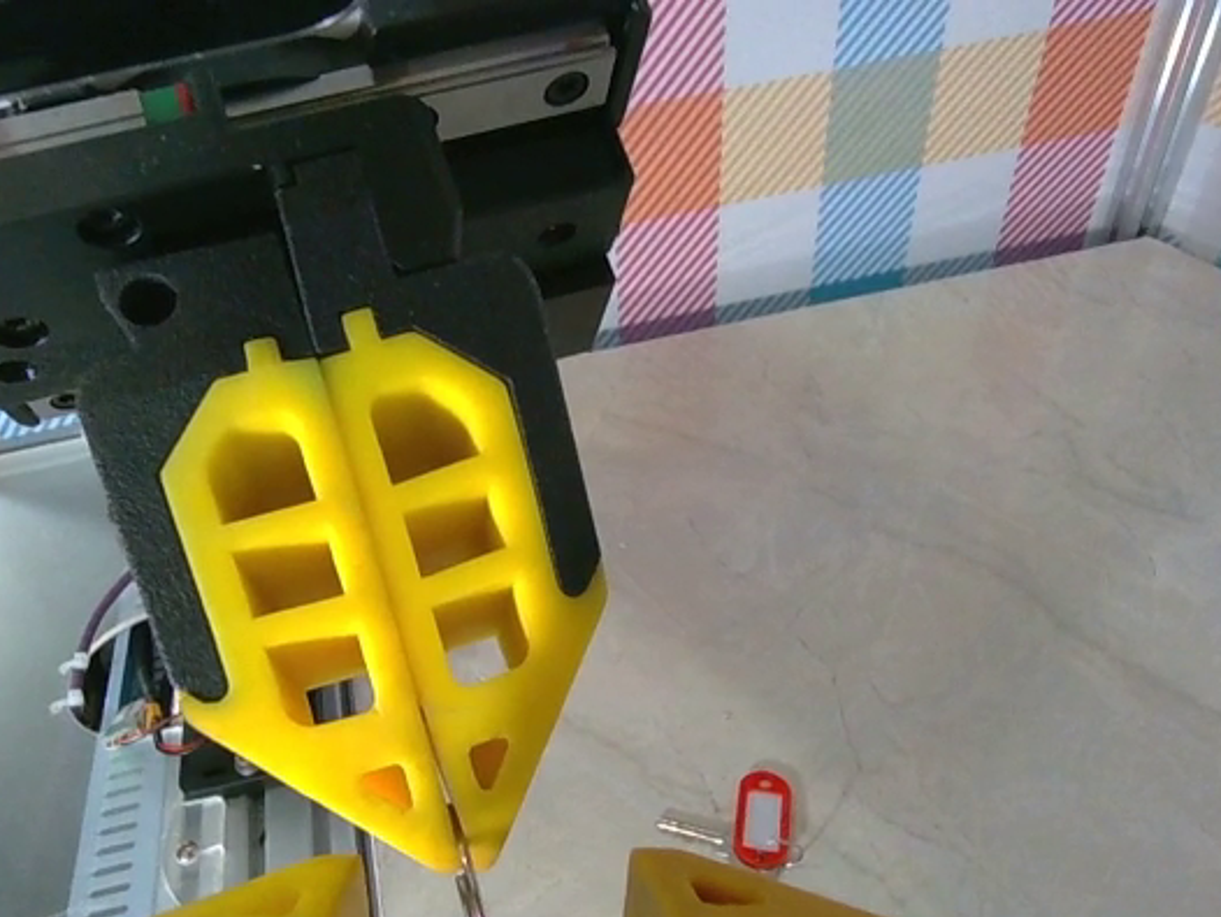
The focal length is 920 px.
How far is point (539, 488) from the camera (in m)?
0.102
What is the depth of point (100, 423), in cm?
9.6
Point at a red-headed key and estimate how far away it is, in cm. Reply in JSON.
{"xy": [762, 818], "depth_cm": 38.6}
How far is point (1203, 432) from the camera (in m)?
0.551
